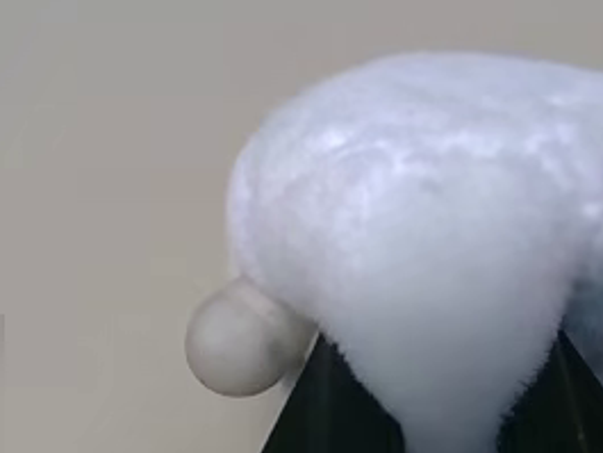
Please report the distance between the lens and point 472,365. 9.6 cm
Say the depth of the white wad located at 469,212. 9.8 cm
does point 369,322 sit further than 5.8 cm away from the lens yes
